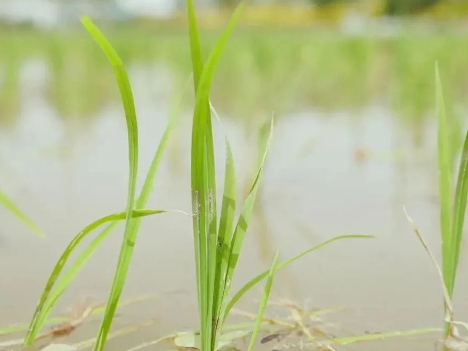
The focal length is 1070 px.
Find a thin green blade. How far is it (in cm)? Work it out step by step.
Location: (442, 172)
Endpoints: (435, 63), (446, 279)
Span in pixels = sqrt((446 - 435)^2 + (279 - 63)^2) = 216 px
True span ≈ 10.3 cm
Distance from the camera = focal length * true span / span in pixels = 1070 * 10.3 / 216 = 51.0 cm
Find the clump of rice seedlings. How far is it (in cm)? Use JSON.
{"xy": [204, 203], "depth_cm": 46.0}
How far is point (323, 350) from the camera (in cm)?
48.9
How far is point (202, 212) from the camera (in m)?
0.462
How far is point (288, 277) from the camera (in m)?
0.596
